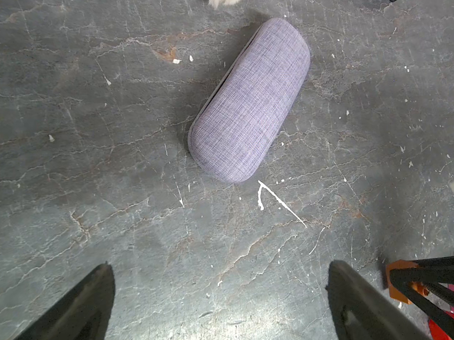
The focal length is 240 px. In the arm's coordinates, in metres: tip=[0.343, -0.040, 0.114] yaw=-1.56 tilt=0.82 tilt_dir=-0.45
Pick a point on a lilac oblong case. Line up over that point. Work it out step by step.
Lilac oblong case: pixel (240, 119)
Where the gripper would land: (165, 244)
Offset right in the picture ≈ 0.044 m
Offset up in the picture ≈ 0.085 m
Picture right, in the arm's axes = (cos(yaw), sin(yaw)) = (cos(-1.56), sin(-1.56)) = (0.011, -1.000)
Picture up, in the arm's axes = (-sin(yaw), cos(yaw)) = (1.000, 0.011)
Move = offset right · picture right + offset up · picture up = 0.044 · (0.011, -1.000) + 0.085 · (1.000, 0.011) = (0.085, -0.043) m
New position = tip + move = (0.343, -0.040) + (0.085, -0.043) = (0.428, -0.083) m
Distance to move = √(0.085² + (-0.043)²) = 0.095 m
Lined up to begin with (within 0.02 m)? 0.095 ≥ 0.02, so no
